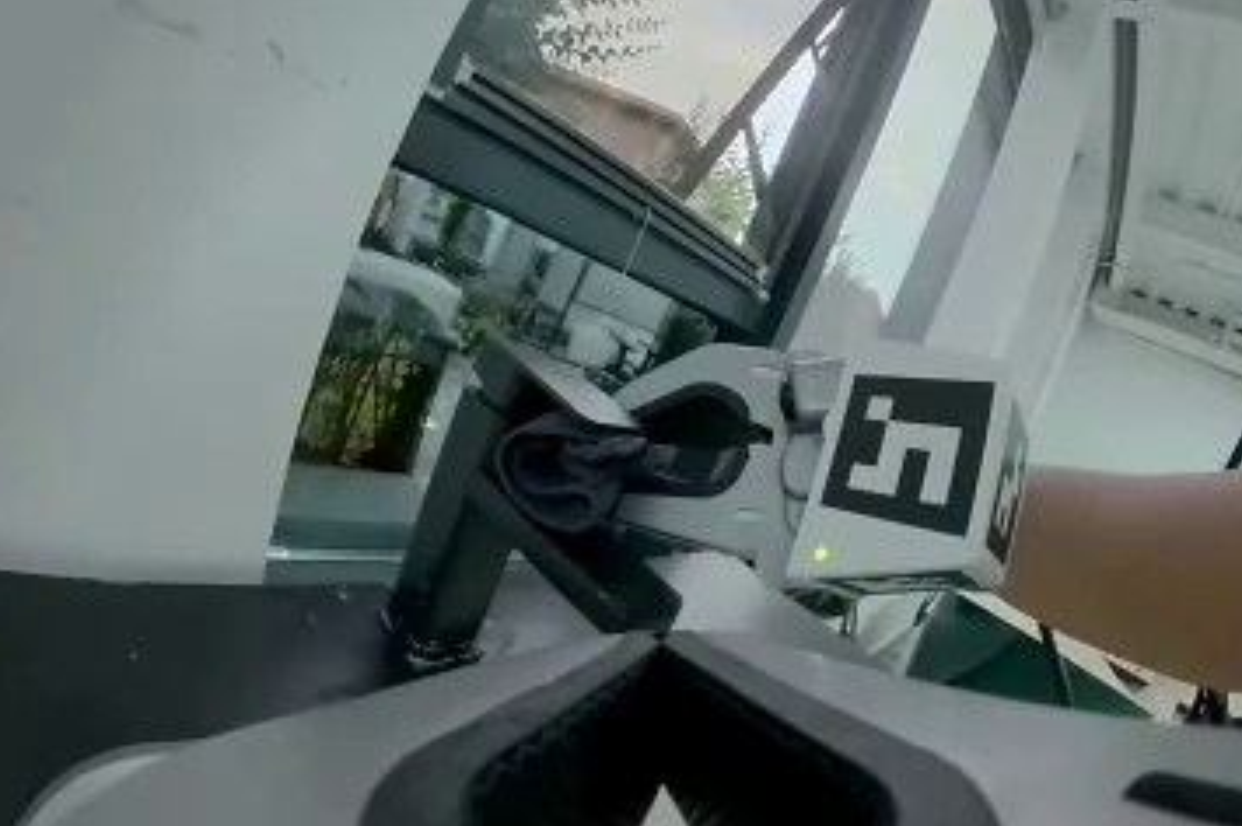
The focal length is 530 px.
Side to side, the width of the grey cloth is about 2.4 in.
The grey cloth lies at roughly 9.1 in from the camera.
